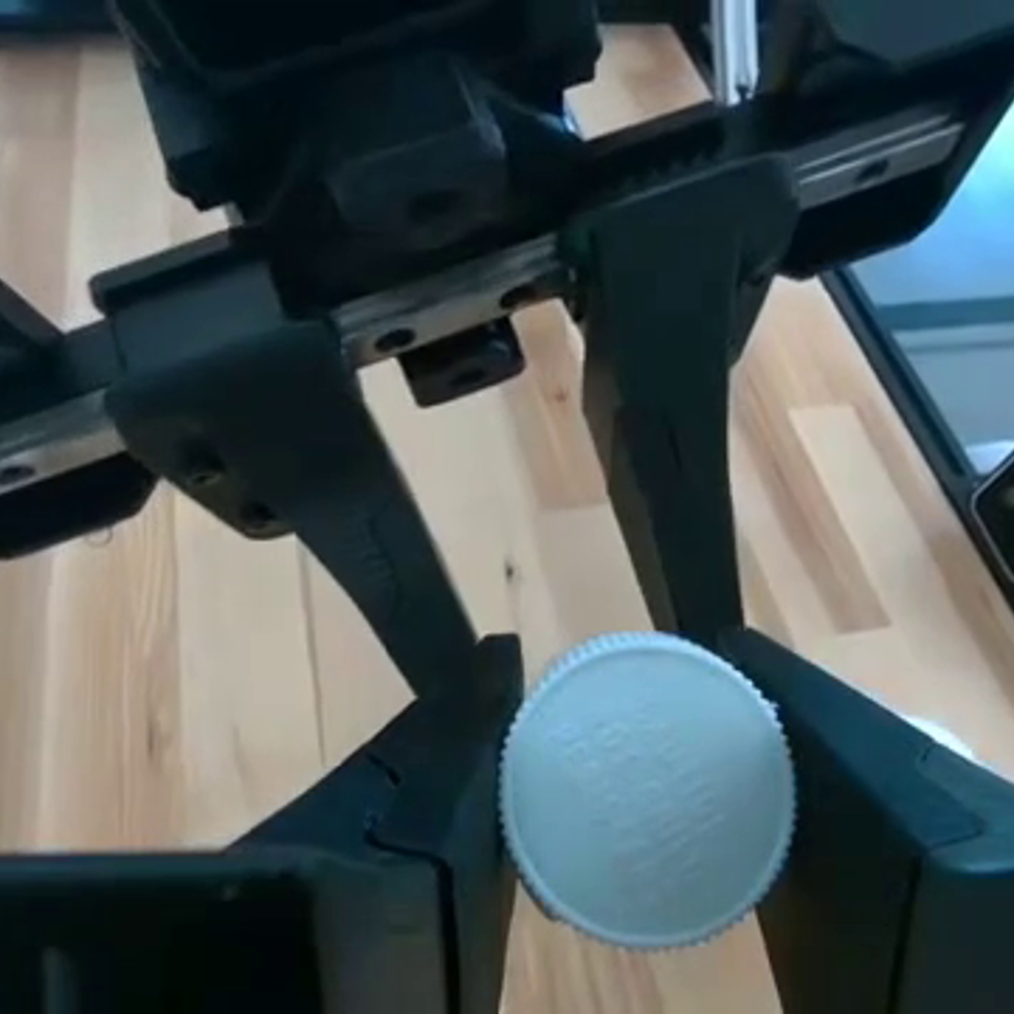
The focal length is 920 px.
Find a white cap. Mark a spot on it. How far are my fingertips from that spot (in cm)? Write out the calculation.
Where the fingertips would meet: at (615, 675), depth ≈ 11.0 cm
White cap: at (646, 784), depth ≈ 7.8 cm
Ahead = object depth − fingertip depth = 7.8 − 11.0 = -3.2 cm
Right of the fingertips ≈ 0.0 cm
Down from the fingertips ≈ 0.4 cm
Straight-line distance = √(ahead² + right² + down²) = √((-3.2)² + 0.0² + 0.4²) = 3.2 cm
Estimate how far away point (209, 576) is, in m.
0.335
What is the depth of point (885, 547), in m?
0.380
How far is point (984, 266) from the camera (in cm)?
194.2
